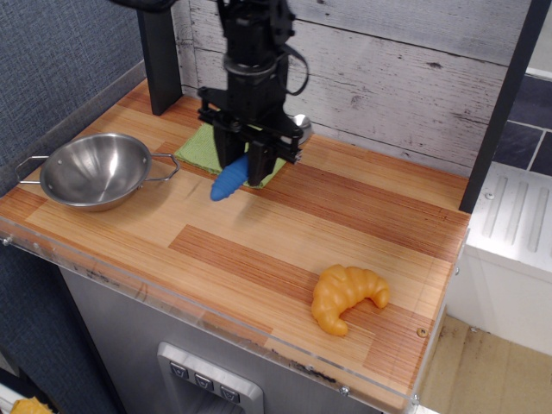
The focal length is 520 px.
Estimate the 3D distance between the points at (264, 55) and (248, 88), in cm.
2.8
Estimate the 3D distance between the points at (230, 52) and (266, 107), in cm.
5.5
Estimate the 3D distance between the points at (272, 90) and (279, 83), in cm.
0.9
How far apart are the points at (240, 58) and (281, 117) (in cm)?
6.0
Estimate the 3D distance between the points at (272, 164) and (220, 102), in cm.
7.1
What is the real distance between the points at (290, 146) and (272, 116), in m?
0.03
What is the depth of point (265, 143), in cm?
41.7
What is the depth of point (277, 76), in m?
0.41
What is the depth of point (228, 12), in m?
0.38
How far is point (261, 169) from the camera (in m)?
0.43
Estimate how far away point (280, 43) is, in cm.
38.0
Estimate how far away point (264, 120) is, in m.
0.41
